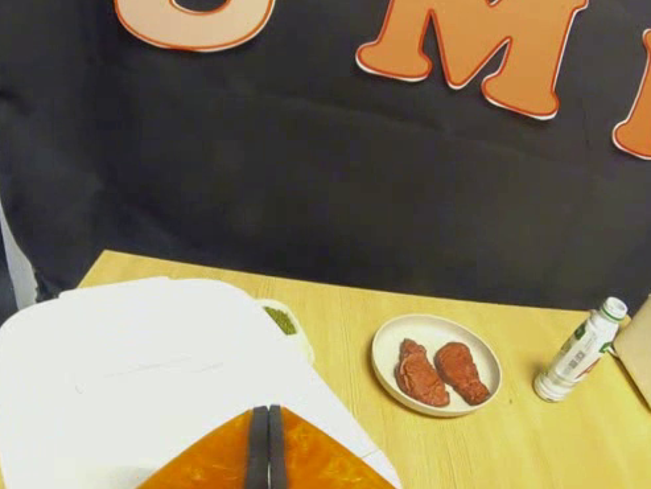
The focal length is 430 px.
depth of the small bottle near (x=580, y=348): 48.9 cm
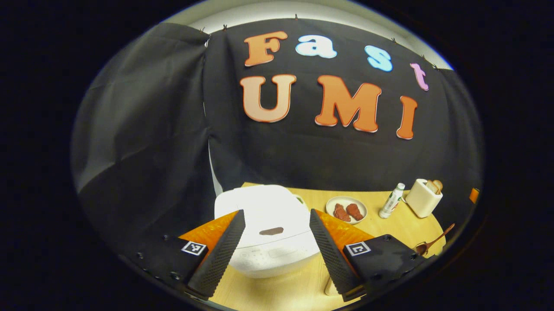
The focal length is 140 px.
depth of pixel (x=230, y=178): 91.6 cm
